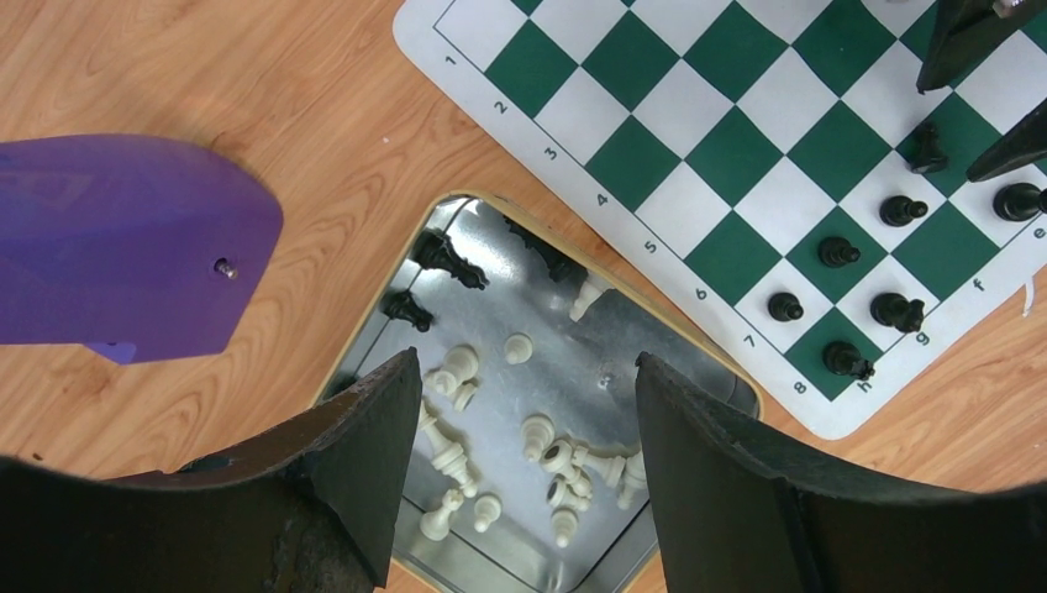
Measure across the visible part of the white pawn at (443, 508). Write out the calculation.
Real size ≈ 3.2 cm
Endpoints: (428, 538), (453, 489)
Size in pixels = √((453 − 428)² + (538 − 489)²) = 55 px
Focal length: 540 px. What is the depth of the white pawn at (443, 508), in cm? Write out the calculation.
Distance from the camera = focal length × real size ÷ size in pixels = 540 × 3.2 ÷ 55 = 31.4 cm
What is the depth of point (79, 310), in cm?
22.3
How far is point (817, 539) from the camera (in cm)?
5.6
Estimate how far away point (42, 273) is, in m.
0.201
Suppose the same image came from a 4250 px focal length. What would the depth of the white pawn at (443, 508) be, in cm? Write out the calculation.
Distance from the camera = focal length × real size ÷ size in pixels = 4250 × 3.2 ÷ 55 = 247.3 cm
